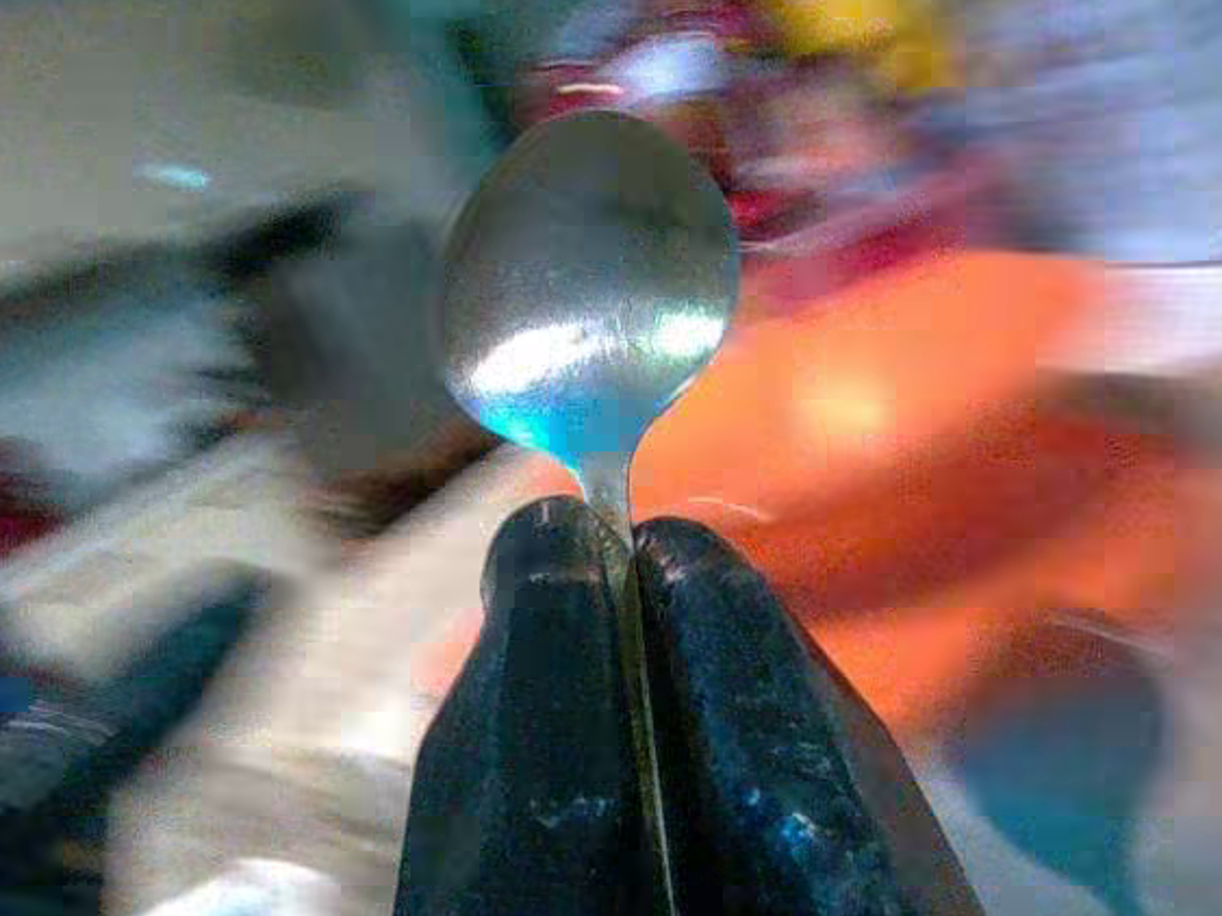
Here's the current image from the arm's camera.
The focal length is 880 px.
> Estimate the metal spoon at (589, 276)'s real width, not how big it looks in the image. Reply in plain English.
Somewhere near 3.9 cm.
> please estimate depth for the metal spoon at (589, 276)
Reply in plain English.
The camera is 12.0 cm from the metal spoon at (589, 276).
